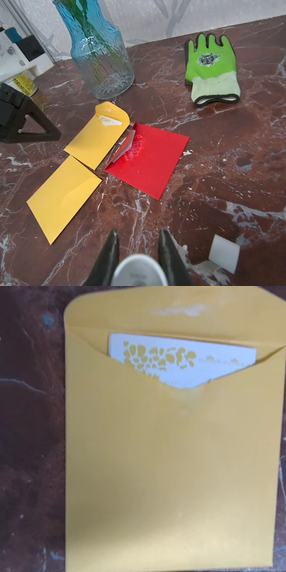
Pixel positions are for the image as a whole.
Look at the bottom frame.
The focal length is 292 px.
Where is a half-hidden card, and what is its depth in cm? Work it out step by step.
Location: (182, 361)
Edge pixels: (109, 355), (238, 370)
Size in the image = √((238 - 109)² + (370 - 355)²) = 130 px
Physical size ≈ 6.4 cm
Depth = focal length · physical size / size in the image = 292 · 6.4 / 130 = 14.4 cm
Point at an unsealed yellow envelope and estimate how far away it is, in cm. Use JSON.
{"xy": [172, 458], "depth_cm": 14.6}
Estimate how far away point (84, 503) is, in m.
0.14
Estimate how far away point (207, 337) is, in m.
0.14
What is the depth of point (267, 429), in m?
0.15
